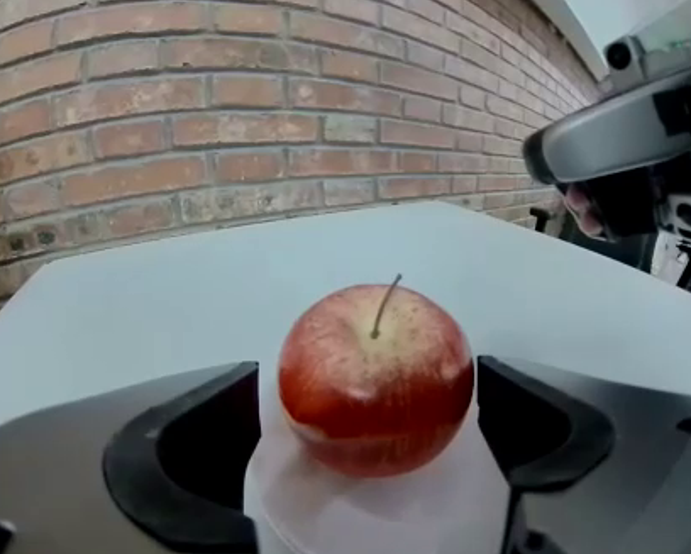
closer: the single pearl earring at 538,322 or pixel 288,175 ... can't see any single pearl earring
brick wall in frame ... Y
